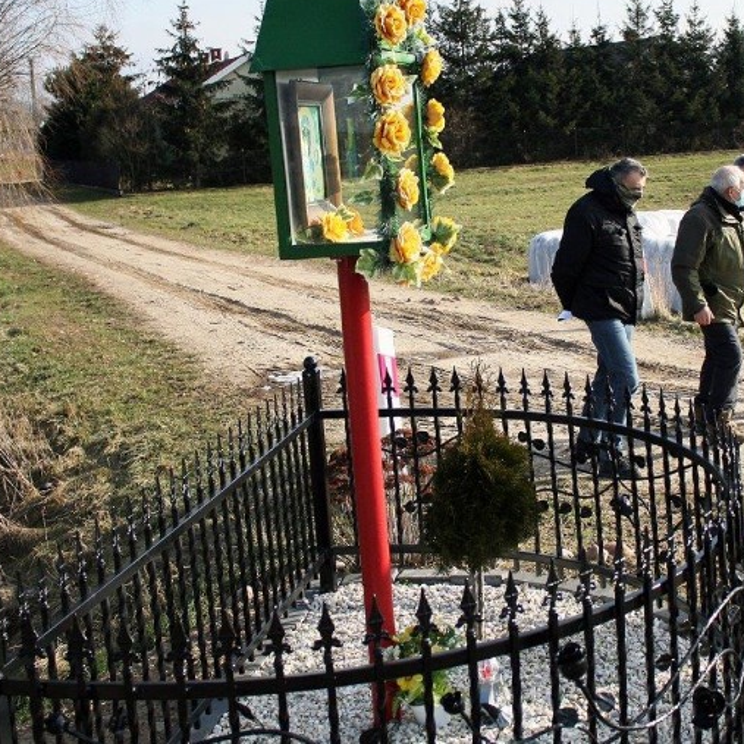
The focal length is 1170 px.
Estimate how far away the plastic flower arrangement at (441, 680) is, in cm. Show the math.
Opposite edges: (415, 624), (415, 704)
Actual size: about 30.2 cm
Size in pixels = 704 - 624 = 80 px
Distance = focal length * actual size / size in pixels = 1170 * 30.2 / 80 = 441.7 cm
